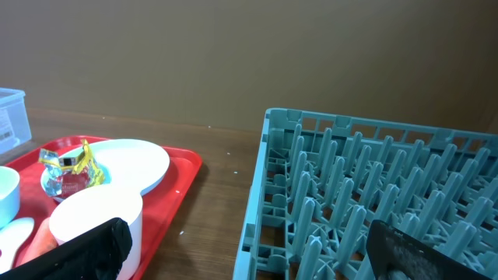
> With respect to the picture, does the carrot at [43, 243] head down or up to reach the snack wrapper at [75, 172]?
up
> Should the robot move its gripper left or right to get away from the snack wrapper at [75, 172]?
right
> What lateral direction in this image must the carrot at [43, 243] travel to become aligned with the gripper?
right
